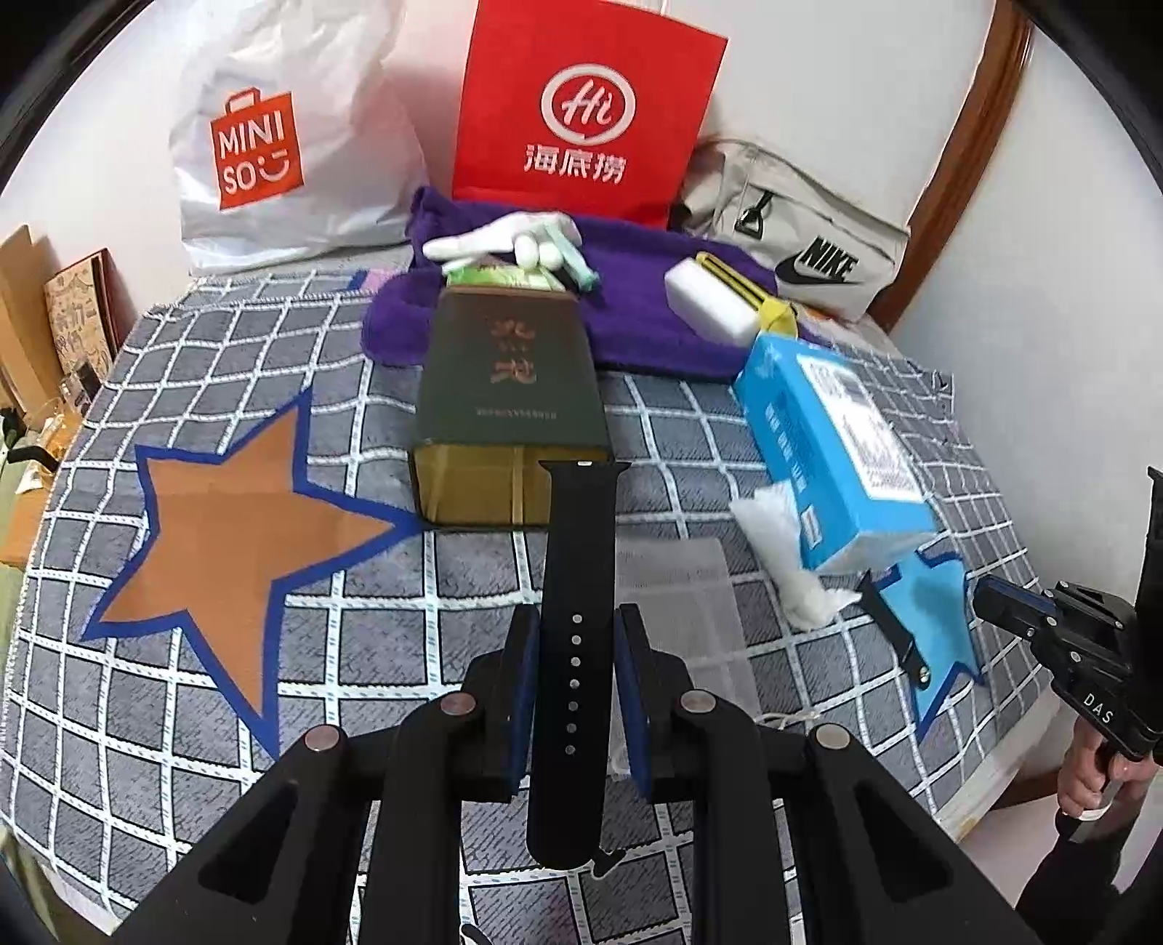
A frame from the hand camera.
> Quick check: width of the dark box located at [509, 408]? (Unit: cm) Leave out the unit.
7.5
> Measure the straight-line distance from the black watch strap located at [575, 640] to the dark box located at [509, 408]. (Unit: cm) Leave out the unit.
9.4
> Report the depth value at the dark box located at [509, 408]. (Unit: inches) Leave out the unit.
6.6
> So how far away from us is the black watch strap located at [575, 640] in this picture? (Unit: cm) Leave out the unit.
11.7
